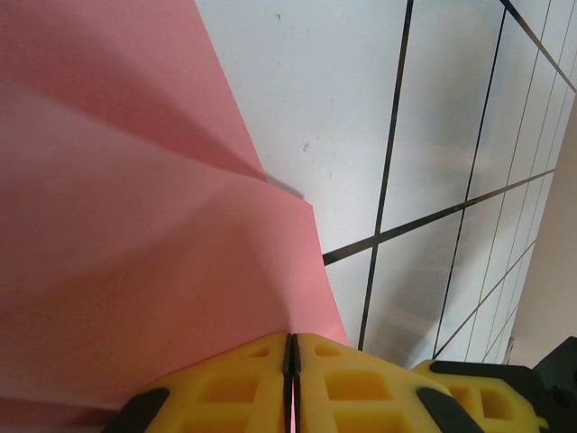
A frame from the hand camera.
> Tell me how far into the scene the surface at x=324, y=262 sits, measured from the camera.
Maybe 10.3cm.
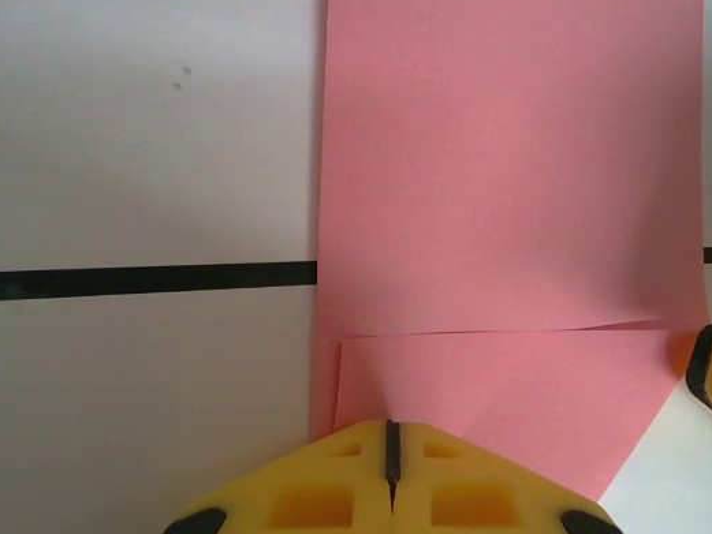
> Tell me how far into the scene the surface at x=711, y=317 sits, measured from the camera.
Maybe 12.7cm.
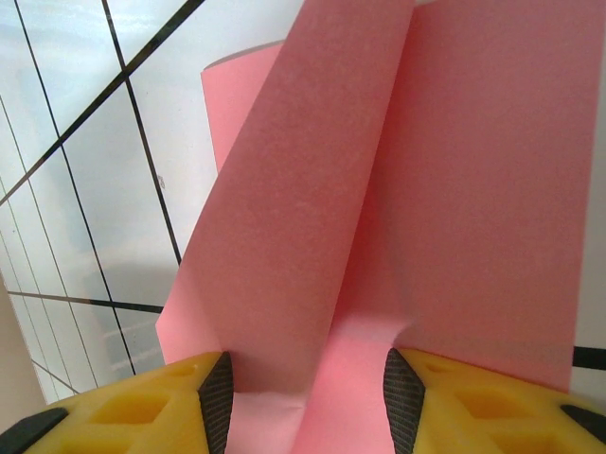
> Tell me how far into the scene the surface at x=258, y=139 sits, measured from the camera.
Maybe 7.8cm.
